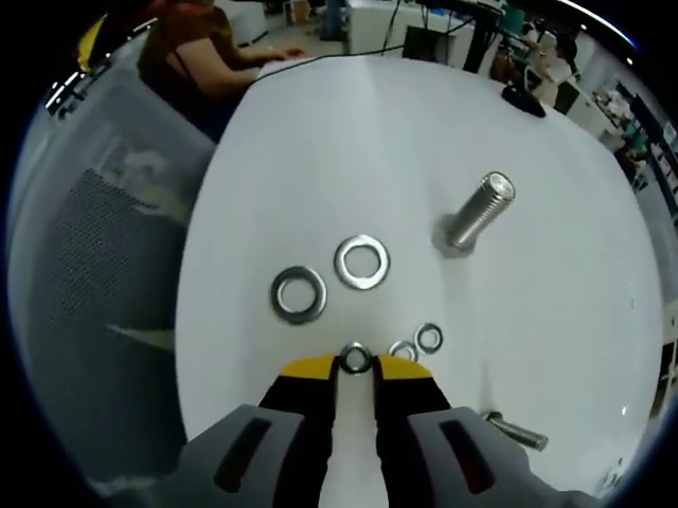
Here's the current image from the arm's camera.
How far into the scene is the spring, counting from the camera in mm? not in this picture
